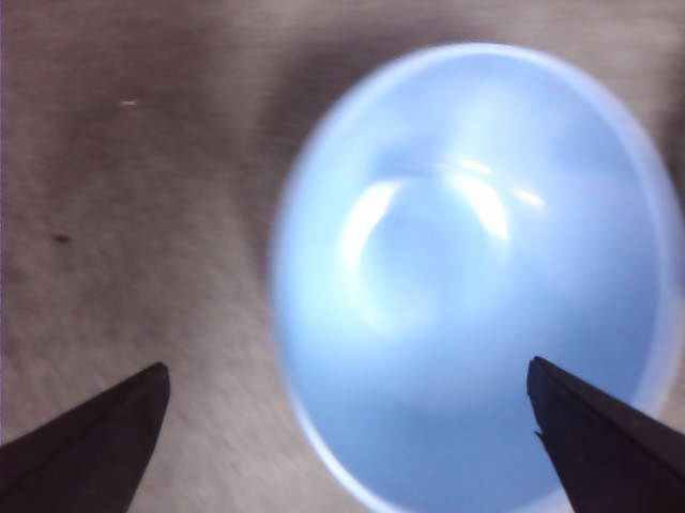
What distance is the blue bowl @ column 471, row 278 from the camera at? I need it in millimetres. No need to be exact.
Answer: The camera is separated from the blue bowl @ column 471, row 278 by 196 mm.
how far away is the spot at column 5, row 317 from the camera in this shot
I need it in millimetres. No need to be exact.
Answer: The depth of the spot at column 5, row 317 is 146 mm.
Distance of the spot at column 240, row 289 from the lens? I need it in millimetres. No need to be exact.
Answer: The distance between the camera and the spot at column 240, row 289 comes out to 169 mm.
